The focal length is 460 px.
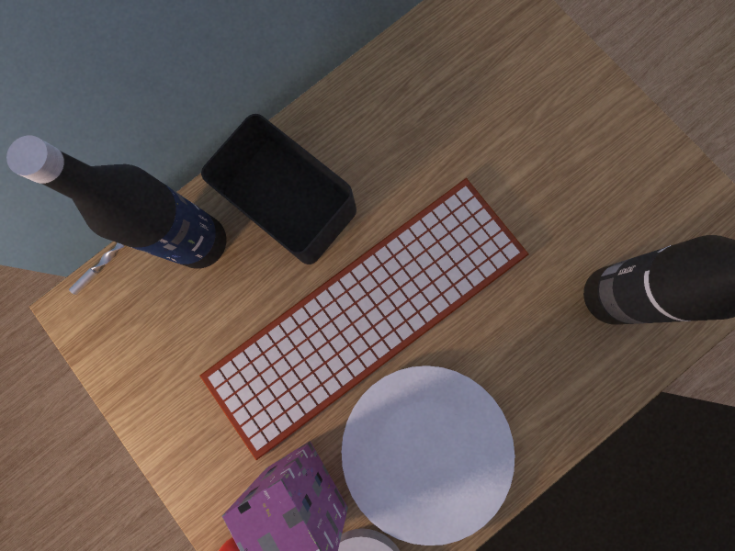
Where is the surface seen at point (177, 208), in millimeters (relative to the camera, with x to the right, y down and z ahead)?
(-199, -70, 480)

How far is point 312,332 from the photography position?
0.586 metres

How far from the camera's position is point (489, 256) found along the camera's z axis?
0.588 metres

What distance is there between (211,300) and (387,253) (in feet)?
0.799

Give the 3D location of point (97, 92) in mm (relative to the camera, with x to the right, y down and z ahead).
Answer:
(-311, -211, 528)

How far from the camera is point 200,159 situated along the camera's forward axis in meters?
0.770

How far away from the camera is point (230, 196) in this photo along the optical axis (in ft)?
2.064

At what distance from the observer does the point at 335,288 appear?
592 mm

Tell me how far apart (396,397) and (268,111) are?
52.6 centimetres

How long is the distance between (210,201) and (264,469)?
363mm

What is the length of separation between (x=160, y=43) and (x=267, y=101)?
245 mm

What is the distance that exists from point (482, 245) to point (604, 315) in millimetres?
169

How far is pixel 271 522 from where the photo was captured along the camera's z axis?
0.423 meters

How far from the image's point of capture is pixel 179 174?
0.764 m

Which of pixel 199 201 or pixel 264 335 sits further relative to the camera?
pixel 199 201

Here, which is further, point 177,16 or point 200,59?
point 200,59

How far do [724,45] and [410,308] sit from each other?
177.5 centimetres

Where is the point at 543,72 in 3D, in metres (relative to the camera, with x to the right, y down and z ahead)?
(0.244, -0.282, 0.635)

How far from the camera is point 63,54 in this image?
46.5 cm

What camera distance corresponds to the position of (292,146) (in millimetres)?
578
